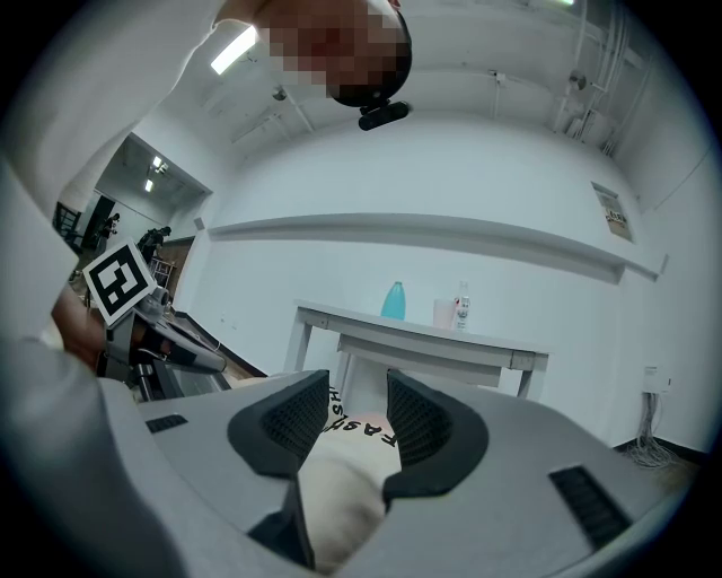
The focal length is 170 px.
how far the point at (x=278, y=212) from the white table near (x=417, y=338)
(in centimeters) The distance is about 169.5 cm.
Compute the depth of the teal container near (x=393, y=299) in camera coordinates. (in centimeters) It's about 56.6 cm away.
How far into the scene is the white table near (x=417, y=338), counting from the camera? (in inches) Around 17.0 in.
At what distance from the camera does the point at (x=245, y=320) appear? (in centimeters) Estimated at 146.6 cm.
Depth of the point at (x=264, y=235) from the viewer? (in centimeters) Somewhere near 172.1 cm.
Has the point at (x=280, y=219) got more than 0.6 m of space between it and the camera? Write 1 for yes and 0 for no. 1
